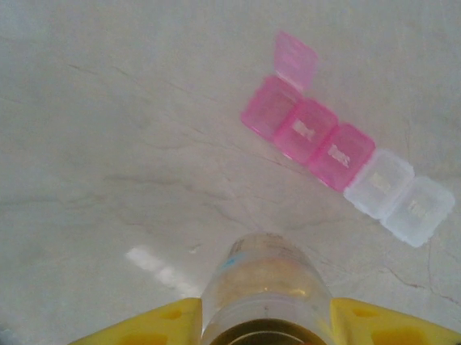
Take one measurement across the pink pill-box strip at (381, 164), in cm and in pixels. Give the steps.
Real size ≈ 14.3 cm
Opposite edges: (266, 77), (447, 213)
Apparent size = √((447 − 266)² + (213 − 77)²) = 226 px
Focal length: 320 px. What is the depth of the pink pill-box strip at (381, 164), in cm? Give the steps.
Depth = focal length × real size ÷ apparent size = 320 × 14.3 ÷ 226 = 20.2 cm
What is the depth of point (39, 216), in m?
0.269
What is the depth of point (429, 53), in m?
0.213
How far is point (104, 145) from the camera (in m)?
0.258
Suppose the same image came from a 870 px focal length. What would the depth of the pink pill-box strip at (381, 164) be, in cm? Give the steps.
Depth = focal length × real size ÷ apparent size = 870 × 14.3 ÷ 226 = 55.0 cm
